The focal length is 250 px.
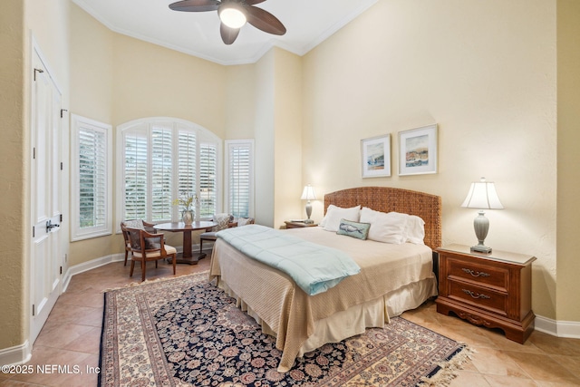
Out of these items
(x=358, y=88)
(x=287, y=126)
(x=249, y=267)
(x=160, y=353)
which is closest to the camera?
(x=160, y=353)

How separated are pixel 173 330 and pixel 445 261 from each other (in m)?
2.83

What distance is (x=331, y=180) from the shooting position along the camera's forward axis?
15.8 ft

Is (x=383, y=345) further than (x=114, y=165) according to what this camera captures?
No

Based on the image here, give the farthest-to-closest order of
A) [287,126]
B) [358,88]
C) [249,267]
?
[287,126] > [358,88] > [249,267]

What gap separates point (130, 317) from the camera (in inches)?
104

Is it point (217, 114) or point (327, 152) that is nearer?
point (327, 152)

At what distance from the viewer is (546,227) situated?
2.38m

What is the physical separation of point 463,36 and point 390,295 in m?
3.06

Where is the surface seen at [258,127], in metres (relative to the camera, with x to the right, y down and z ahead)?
(-0.69, -1.47, 5.62)

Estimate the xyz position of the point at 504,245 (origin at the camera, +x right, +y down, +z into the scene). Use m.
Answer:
(2.24, 0.54, 2.65)

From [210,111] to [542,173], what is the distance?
5564 mm

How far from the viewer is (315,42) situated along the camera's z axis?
5055 millimetres

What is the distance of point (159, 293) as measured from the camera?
128 inches

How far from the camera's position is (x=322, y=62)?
4980mm

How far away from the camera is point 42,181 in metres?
2.50

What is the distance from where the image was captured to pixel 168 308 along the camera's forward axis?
9.27 ft

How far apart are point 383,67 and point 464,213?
7.83 ft

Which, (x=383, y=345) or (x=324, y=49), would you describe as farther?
(x=324, y=49)

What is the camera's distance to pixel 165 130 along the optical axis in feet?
16.8

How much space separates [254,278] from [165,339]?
0.92 m

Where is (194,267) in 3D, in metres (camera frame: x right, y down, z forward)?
(-1.64, 1.27, 4.35)

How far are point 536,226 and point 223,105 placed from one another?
5.70 meters
